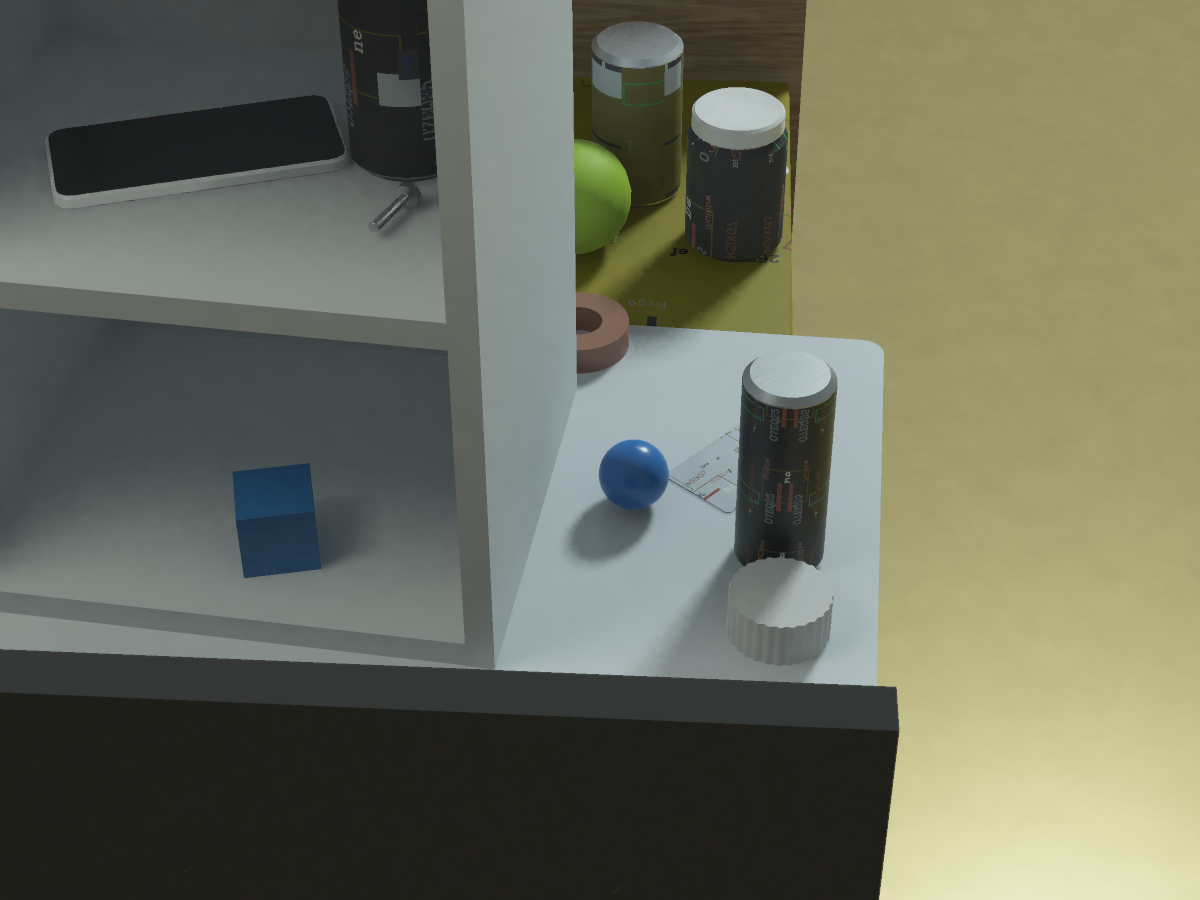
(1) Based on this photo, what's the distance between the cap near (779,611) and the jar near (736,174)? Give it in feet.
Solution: 1.3 ft.
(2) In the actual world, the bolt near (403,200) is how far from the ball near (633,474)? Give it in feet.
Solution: 0.8 ft.
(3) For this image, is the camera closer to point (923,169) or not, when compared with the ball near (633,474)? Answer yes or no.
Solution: No.
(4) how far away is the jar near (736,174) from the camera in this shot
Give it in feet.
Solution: 4.8 ft.
